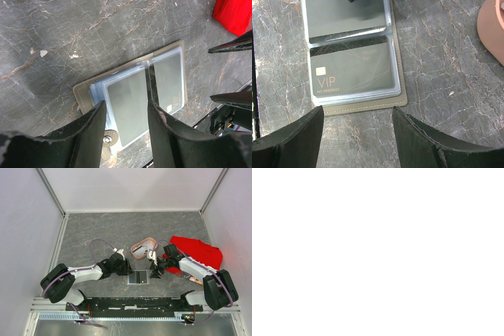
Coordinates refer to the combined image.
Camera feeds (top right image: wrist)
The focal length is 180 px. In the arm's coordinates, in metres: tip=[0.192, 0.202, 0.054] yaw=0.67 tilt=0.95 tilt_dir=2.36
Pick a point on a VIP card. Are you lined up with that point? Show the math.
VIP card: pixel (352, 70)
Where the gripper would land if lowered straight down: (364, 106)
Gap right in the image ~ -0.011 m
Gap up in the image ~ 0.038 m
Image right, in the arm's axes = (cos(yaw), sin(yaw)) = (cos(0.67), sin(0.67)) = (0.784, 0.621)
Image up, in the arm's axes = (-sin(yaw), cos(yaw)) = (-0.621, 0.784)
Move = gap right * image right + gap up * image up = -0.011 * (0.784, 0.621) + 0.038 * (-0.621, 0.784) = (-0.032, 0.023) m
Target = tip + move = (0.192, 0.202) + (-0.032, 0.023) = (0.160, 0.225) m
Distance to move = sqrt((-0.032)**2 + 0.023**2) = 0.039 m
Lined up (within 0.02 m)? 0.039 >= 0.02, so no
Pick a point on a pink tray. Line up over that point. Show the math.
Pink tray: pixel (493, 39)
Where the gripper would land if lowered straight down: (364, 106)
Gap right in the image ~ 0.115 m
Gap up in the image ~ 0.060 m
Image right, in the arm's axes = (cos(yaw), sin(yaw)) = (cos(0.67), sin(0.67)) = (0.784, 0.621)
Image up, in the arm's axes = (-sin(yaw), cos(yaw)) = (-0.621, 0.784)
Move = gap right * image right + gap up * image up = 0.115 * (0.784, 0.621) + 0.060 * (-0.621, 0.784) = (0.053, 0.118) m
Target = tip + move = (0.192, 0.202) + (0.053, 0.118) = (0.245, 0.320) m
Distance to move = sqrt(0.053**2 + 0.118**2) = 0.129 m
Lined up to begin with (within 0.02 m)? 0.129 >= 0.02, so no
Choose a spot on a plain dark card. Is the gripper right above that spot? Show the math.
Plain dark card: pixel (342, 14)
Where the gripper would land if lowered straight down: (364, 106)
Gap right in the image ~ -0.022 m
Gap up in the image ~ 0.099 m
Image right, in the arm's axes = (cos(yaw), sin(yaw)) = (cos(0.67), sin(0.67)) = (0.784, 0.621)
Image up, in the arm's axes = (-sin(yaw), cos(yaw)) = (-0.621, 0.784)
Move = gap right * image right + gap up * image up = -0.022 * (0.784, 0.621) + 0.099 * (-0.621, 0.784) = (-0.079, 0.064) m
Target = tip + move = (0.192, 0.202) + (-0.079, 0.064) = (0.113, 0.266) m
Distance to move = sqrt((-0.079)**2 + 0.064**2) = 0.102 m
Lined up (within 0.02 m)? 0.102 >= 0.02, so no
